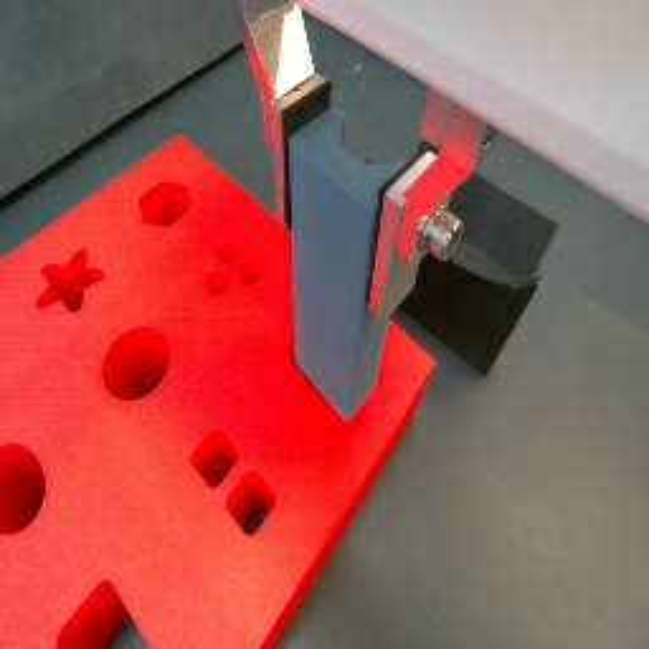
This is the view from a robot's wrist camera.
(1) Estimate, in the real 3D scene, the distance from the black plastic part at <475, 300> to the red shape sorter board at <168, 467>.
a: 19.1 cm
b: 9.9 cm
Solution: a
